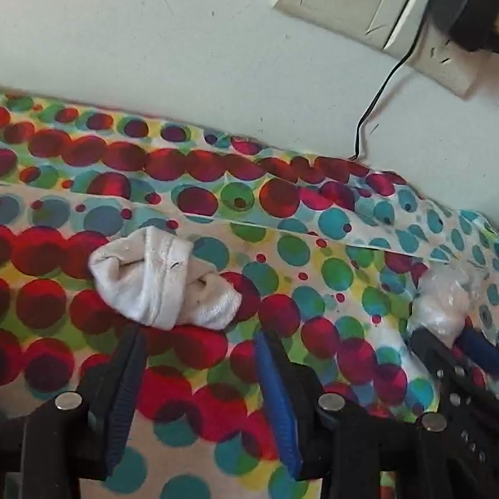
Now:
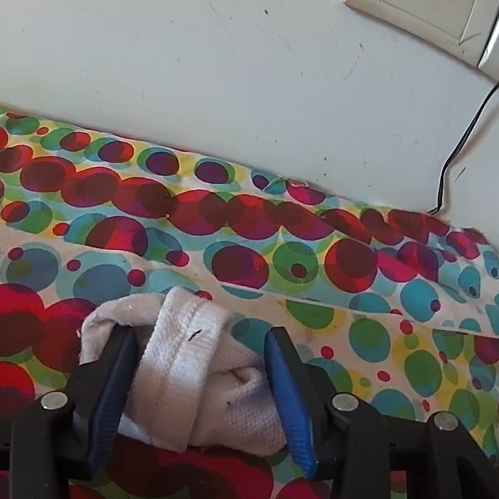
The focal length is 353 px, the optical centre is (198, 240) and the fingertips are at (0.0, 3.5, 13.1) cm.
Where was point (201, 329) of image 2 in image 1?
[178, 261]
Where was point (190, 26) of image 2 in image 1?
[153, 24]
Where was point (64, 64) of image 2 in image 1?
[52, 54]
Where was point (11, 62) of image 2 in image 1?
[5, 53]
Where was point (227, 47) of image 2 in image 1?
[182, 40]
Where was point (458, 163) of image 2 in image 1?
[371, 121]
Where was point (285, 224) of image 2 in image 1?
[230, 169]
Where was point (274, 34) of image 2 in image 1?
[219, 29]
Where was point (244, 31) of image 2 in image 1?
[196, 27]
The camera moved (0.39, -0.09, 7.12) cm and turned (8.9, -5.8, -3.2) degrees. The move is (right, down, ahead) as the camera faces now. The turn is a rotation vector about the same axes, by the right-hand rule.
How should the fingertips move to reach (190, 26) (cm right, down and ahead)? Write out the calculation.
Match in image 1: (153, 24)
Lens distortion: too large to triangulate
Estimated depth ≈ 16.9 cm
Right of the camera ≈ -0.5 cm
Down from the camera ≈ -11.9 cm
From the fingertips = (right, down, depth) - fingertips = (-0.5, -11.9, 16.9) - (0.0, 3.5, 13.1) = (-0.5, -15.4, 3.8) cm
Between the fingers? no
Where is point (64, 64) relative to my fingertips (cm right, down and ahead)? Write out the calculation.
Match in image 1: (52, 54)
Lens distortion: too large to triangulate
Estimated depth ≈ 20.0 cm
Right of the camera ≈ -8.9 cm
Down from the camera ≈ -11.6 cm
From the fingertips = (right, down, depth) - fingertips = (-8.9, -11.6, 20.0) - (0.0, 3.5, 13.1) = (-8.9, -15.1, 6.9) cm
Between the fingers? no
